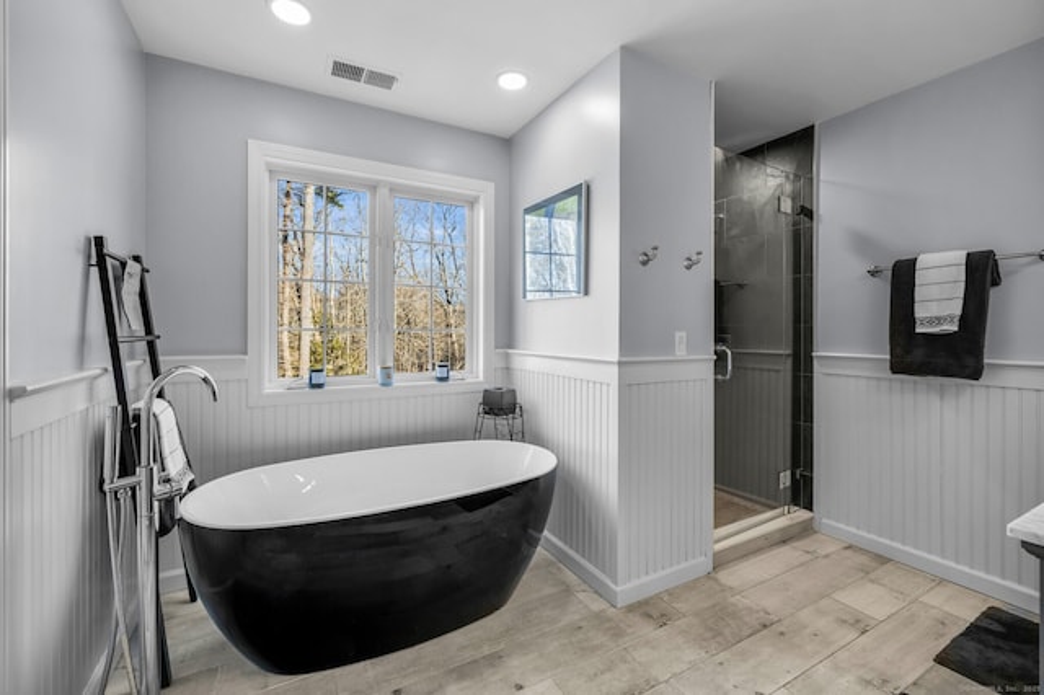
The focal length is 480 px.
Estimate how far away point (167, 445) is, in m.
1.829
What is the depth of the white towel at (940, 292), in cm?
231.1
